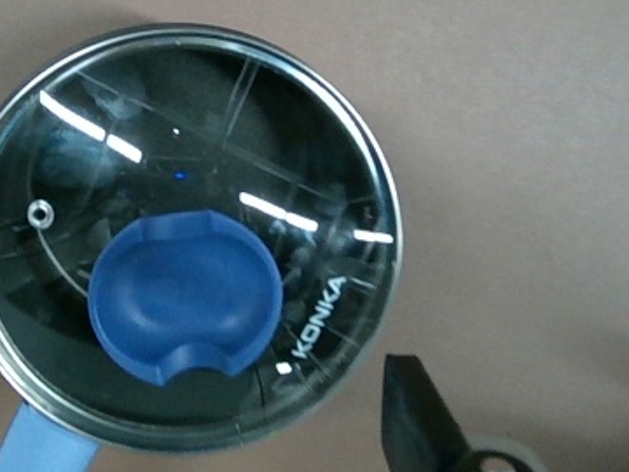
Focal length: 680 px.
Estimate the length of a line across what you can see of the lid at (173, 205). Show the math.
True span ≈ 16.7 cm
Endpoints: (150, 26), (206, 445)
Span in the image = sqrt((206 - 150)^2 + (445 - 26)^2) = 423 px
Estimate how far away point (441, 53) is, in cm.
34.3
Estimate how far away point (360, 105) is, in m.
0.344
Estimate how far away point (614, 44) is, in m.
0.349
